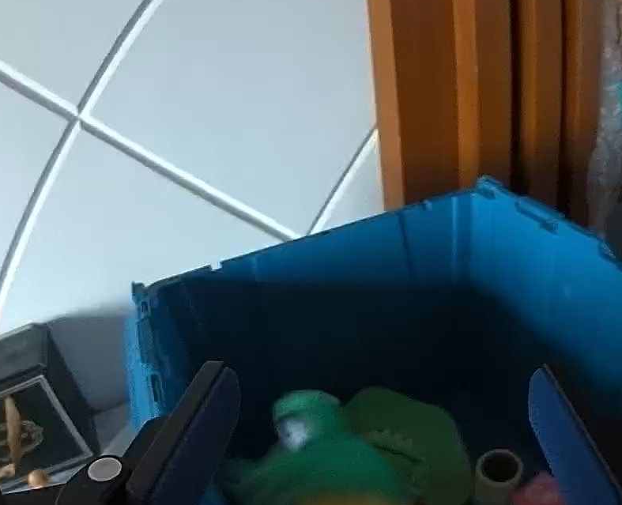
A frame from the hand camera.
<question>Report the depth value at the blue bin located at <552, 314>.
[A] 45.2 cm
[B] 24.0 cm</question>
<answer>A</answer>
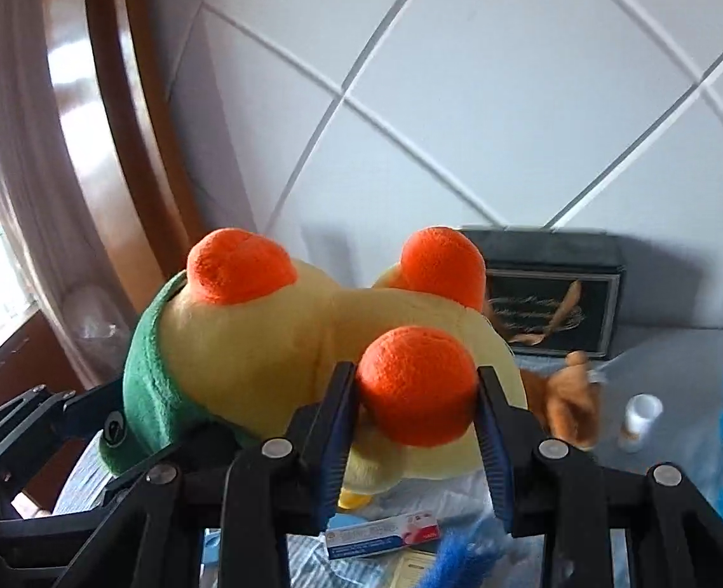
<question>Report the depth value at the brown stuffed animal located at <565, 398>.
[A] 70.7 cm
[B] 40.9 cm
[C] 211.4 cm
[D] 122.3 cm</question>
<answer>B</answer>
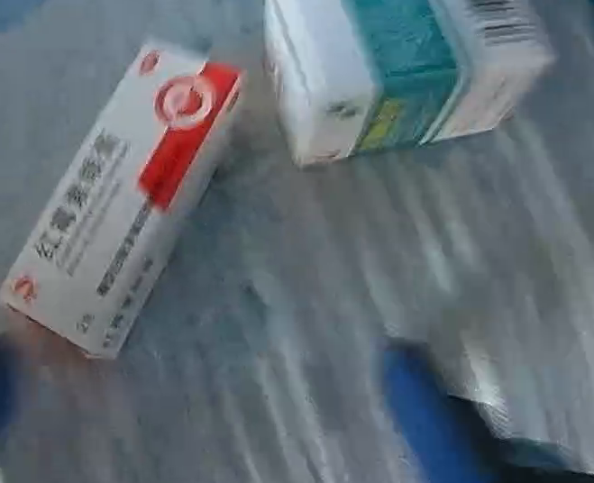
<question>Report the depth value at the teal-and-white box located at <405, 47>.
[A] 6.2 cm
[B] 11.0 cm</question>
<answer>B</answer>
